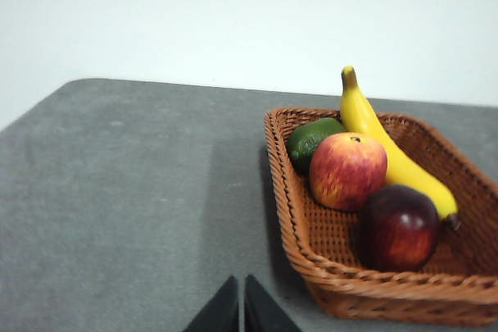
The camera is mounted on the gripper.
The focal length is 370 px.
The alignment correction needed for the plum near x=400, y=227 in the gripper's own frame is 0.111 metres to the right and 0.042 metres down.
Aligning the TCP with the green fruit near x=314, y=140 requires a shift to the right.
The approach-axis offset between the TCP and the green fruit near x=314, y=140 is 0.276 metres.
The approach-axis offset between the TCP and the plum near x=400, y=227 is 0.135 metres.
